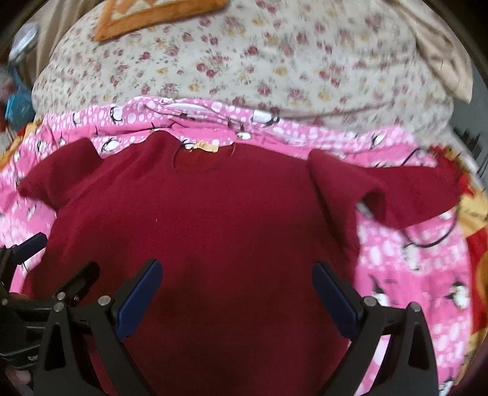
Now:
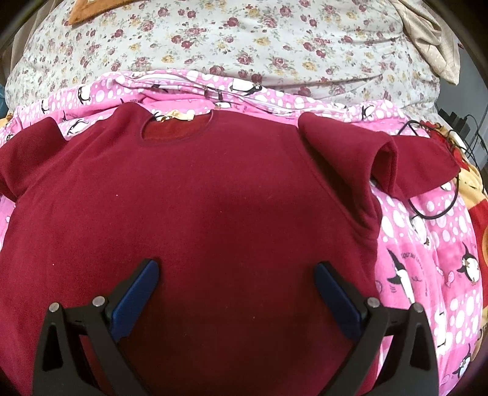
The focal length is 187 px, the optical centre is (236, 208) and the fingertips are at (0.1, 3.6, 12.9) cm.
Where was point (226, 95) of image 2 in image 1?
[247, 126]
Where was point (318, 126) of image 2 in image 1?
[324, 166]
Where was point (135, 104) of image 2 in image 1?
[166, 132]
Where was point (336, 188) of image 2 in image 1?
[333, 221]
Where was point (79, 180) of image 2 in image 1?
[120, 200]
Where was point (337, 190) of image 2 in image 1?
[332, 221]
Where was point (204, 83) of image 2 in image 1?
[228, 114]
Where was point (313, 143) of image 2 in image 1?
[318, 180]
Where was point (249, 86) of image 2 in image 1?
[267, 118]
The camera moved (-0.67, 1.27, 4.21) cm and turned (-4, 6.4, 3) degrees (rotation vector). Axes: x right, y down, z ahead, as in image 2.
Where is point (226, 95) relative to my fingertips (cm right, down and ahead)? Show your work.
Match in image 1: (247, 126)
Lens distortion: too large to triangulate
Depth: about 26.4 cm
Right of the camera: about -1.6 cm
Down from the camera: about -18.3 cm
From the fingertips = (right, down, depth) - fingertips = (-1.6, -18.3, 26.4) - (0.1, 3.6, 12.9) = (-1.7, -21.9, 13.5) cm
Between the fingers? no
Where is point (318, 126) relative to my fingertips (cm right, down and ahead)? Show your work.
Match in image 1: (324, 166)
Lens distortion: too large to triangulate
Depth: about 16.1 cm
Right of the camera: about 8.3 cm
Down from the camera: about -8.2 cm
From the fingertips = (right, down, depth) - fingertips = (8.3, -8.2, 16.1) - (0.1, 3.6, 12.9) = (8.2, -11.8, 3.2) cm
Between the fingers? no
